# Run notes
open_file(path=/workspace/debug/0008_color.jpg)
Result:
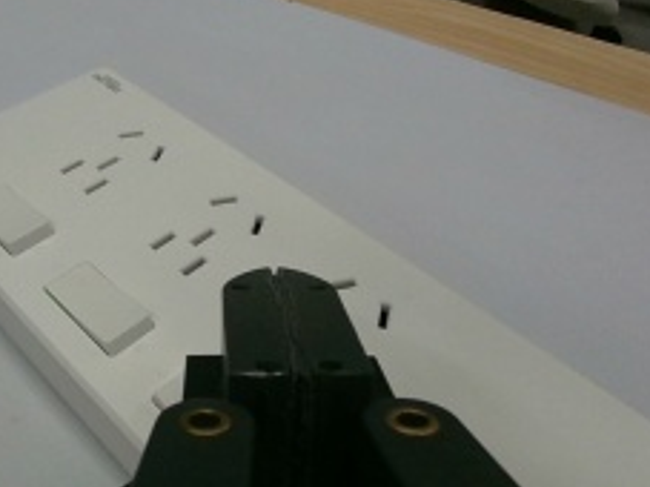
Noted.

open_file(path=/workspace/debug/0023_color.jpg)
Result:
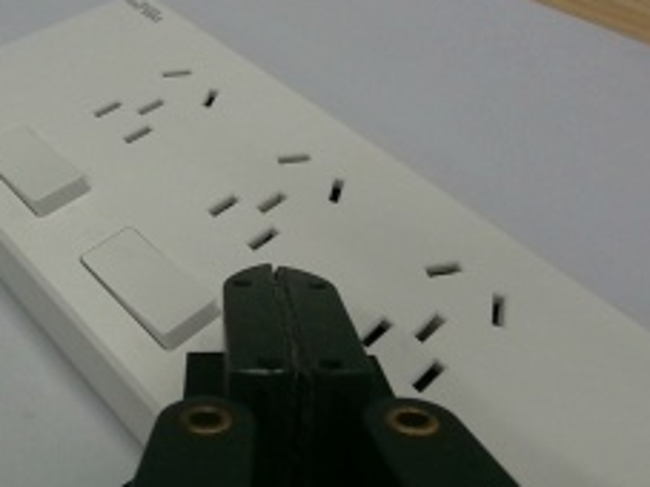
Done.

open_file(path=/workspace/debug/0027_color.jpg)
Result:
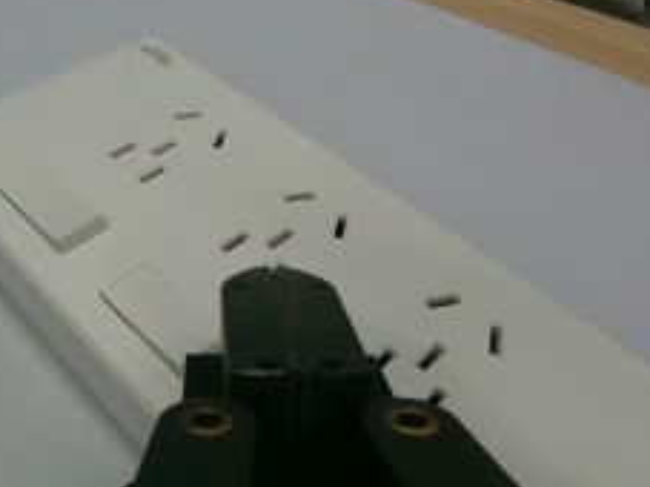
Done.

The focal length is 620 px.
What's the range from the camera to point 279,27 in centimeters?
26.6

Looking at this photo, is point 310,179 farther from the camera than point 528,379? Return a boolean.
true

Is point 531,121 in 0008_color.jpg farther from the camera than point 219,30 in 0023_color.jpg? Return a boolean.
true

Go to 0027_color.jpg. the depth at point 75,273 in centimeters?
13.3

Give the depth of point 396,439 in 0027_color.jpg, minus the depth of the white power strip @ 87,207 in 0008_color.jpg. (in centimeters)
-10.2

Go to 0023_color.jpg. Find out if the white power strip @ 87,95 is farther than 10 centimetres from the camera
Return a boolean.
true

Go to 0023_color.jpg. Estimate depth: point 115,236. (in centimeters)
12.7

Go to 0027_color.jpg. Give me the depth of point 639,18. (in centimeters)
157.0

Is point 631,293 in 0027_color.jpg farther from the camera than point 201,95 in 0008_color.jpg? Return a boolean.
false

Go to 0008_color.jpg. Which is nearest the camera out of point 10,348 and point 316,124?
point 10,348

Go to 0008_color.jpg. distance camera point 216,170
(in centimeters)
18.9

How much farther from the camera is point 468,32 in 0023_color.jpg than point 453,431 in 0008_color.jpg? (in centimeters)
17.9

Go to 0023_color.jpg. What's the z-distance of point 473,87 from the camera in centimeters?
22.8

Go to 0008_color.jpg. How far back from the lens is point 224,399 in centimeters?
8.1

